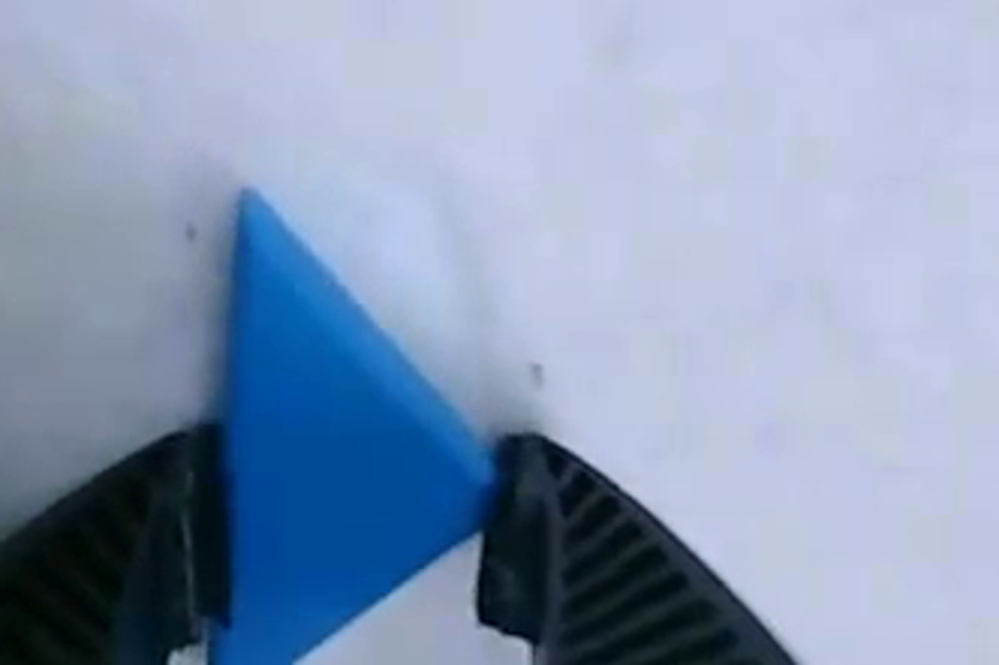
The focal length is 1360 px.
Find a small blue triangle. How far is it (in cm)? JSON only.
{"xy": [353, 467], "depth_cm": 10.8}
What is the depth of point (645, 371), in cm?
10.8
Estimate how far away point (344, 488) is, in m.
0.109
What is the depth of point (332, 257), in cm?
10.6
